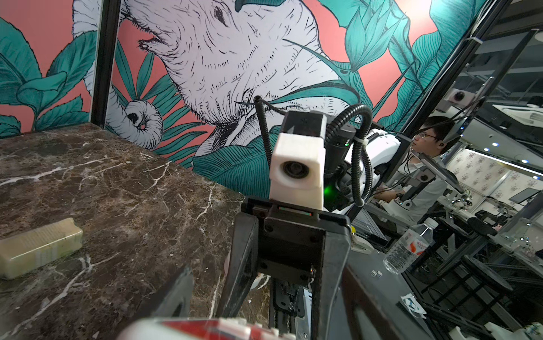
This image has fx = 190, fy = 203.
1. Camera-wise, point <150, 257> or point <87, 134>, which is closer?
Point <150, 257>
2. depth of point <54, 252>
295 mm
3. Based on this photo, what's the distance between point <54, 252> and point <379, 89>?
834 mm
